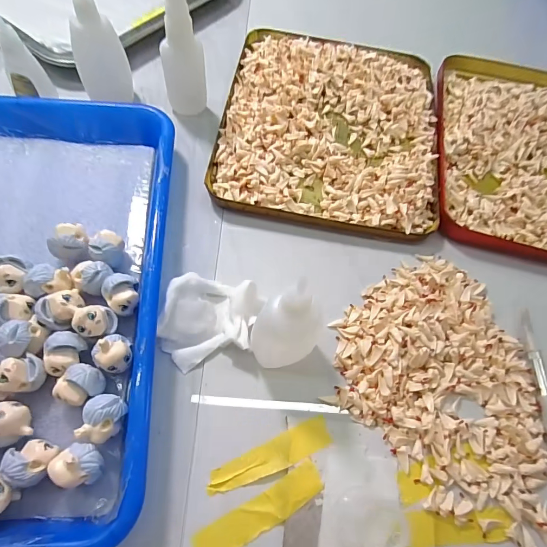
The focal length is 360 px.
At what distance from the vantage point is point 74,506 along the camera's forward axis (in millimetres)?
181

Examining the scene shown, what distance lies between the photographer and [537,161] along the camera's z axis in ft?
1.237

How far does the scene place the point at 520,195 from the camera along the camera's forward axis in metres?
0.342

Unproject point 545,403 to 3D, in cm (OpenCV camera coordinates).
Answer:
(19.2, 9.3, 24.3)

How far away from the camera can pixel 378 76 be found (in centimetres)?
40.1

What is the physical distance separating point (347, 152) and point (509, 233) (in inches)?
6.33

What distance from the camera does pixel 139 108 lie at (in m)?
0.322

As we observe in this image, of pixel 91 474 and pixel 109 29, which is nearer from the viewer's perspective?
pixel 91 474

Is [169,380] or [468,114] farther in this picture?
[468,114]

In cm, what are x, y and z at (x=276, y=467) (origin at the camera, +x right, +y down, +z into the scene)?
(0.2, 12.3, 20.7)

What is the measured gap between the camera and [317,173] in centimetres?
34.2

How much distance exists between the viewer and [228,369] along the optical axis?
0.795 ft

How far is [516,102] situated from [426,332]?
306mm

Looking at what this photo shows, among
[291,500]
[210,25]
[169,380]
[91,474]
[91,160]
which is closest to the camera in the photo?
[91,474]

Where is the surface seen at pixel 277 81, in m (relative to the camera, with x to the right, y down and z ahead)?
(0.003, -0.182, 0.382)

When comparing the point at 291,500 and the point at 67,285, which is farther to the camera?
the point at 67,285

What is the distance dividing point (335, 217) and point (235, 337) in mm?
139

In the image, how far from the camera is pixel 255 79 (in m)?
0.375

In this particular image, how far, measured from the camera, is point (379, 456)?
0.707 feet

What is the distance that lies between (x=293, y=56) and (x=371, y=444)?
1.245 feet

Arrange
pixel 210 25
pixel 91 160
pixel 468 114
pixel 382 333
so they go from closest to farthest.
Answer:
pixel 382 333 < pixel 91 160 < pixel 468 114 < pixel 210 25

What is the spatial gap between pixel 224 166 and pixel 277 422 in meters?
0.218

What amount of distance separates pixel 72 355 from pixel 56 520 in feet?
0.303
